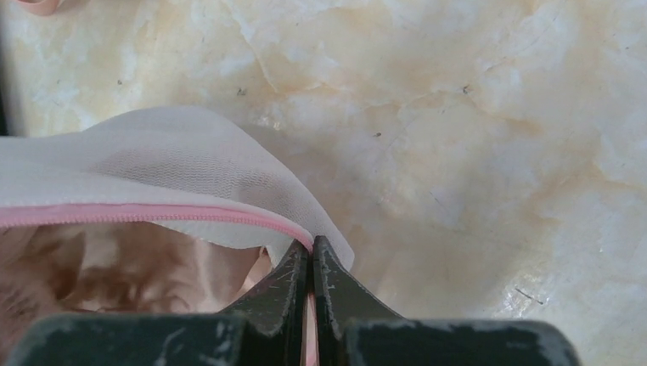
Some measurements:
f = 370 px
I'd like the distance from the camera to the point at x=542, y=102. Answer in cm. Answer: 16.6 centimetres
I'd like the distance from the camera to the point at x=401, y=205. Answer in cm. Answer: 18.7 centimetres
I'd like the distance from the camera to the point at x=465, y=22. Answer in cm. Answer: 17.7 centimetres
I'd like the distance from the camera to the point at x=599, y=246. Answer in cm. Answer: 15.7 centimetres
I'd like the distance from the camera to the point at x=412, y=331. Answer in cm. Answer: 3.3 centimetres
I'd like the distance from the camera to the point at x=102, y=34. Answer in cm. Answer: 26.1 centimetres
